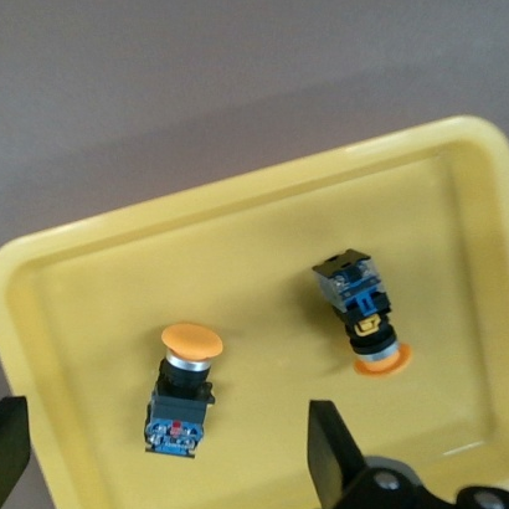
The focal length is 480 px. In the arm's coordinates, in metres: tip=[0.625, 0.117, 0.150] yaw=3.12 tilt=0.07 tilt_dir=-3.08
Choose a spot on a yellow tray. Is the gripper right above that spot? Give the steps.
Yellow tray: at (82, 294)
Going straight down, the gripper lands at: (169, 303)
Error right in the image: about -0.056 m
Error up in the image: about 0.008 m
Image right, in the arm's axes = (cos(yaw), sin(yaw)) = (cos(3.12), sin(3.12)) = (-1.000, 0.022)
Image up, in the arm's axes = (-sin(yaw), cos(yaw)) = (-0.022, -1.000)
Move = error right * image right + error up * image up = -0.056 * (-1.000, 0.022) + 0.008 * (-0.022, -1.000) = (0.056, -0.009) m
Goal = tip + move = (0.625, 0.117) + (0.056, -0.009) = (0.681, 0.108) m
Distance to move = sqrt(0.056^2 + (-0.009)^2) = 0.057 m
Lined up (within 0.02 m)? 0.057 >= 0.02, so no
